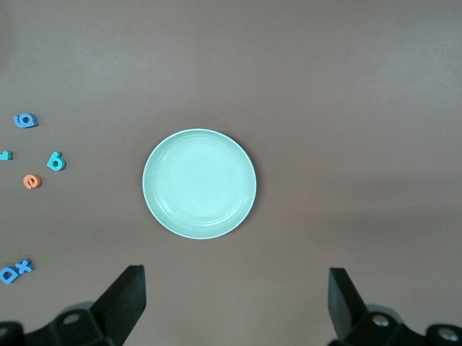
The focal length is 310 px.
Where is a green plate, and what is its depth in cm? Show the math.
Pixel: (199, 184)
Edge pixels: (142, 183), (256, 183)
Span in the image = 256 - 142 = 114 px
Physical span: about 19.9 cm
Depth = focal length * physical span / span in the image = 310 * 19.9 / 114 = 54.1 cm
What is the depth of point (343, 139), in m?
0.560
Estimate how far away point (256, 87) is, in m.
0.545
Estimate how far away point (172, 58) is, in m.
0.536
